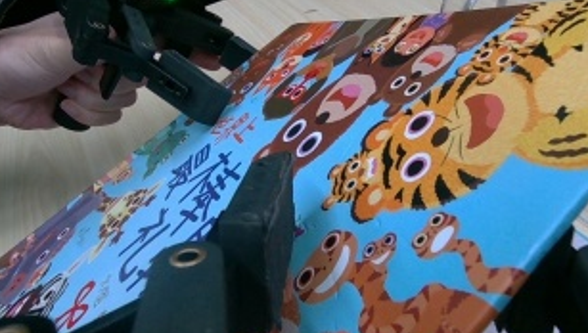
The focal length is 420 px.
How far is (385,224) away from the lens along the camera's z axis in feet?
0.290

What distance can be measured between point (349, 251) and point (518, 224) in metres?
0.037

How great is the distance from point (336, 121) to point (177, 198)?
0.092 meters

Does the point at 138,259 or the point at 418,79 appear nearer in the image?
the point at 418,79

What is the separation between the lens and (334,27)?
217mm

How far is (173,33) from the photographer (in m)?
0.284

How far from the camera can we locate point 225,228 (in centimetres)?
7.4

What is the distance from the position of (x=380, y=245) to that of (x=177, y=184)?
0.150m

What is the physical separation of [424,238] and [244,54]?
9.93 inches

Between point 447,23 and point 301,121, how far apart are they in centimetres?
6.9

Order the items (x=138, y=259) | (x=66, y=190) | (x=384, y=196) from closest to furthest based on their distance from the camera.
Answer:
1. (x=384, y=196)
2. (x=138, y=259)
3. (x=66, y=190)

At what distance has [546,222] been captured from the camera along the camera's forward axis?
0.205ft

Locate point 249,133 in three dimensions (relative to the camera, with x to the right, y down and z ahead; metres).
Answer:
(-0.020, -0.016, 0.197)

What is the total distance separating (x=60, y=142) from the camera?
1.272 ft

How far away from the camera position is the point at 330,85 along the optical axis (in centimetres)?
17.9

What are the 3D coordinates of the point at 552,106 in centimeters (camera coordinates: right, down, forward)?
(5.1, -1.2, 7.7)

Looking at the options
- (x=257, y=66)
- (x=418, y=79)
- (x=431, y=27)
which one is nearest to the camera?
(x=418, y=79)

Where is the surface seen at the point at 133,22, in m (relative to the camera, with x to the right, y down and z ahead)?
(-0.086, -0.078, 0.232)

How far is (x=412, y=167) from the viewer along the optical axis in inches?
3.68

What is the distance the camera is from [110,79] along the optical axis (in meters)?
0.246

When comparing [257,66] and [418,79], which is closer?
[418,79]

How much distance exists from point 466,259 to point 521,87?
0.141 feet

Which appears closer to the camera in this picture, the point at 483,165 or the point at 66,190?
the point at 483,165
